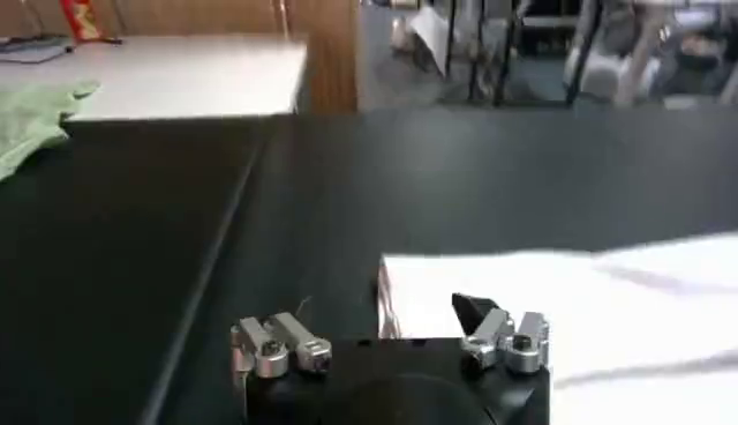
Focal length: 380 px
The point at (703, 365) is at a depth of 24.9 cm.
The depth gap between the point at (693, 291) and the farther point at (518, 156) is 20.0 cm.
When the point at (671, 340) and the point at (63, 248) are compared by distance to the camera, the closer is the point at (671, 340).
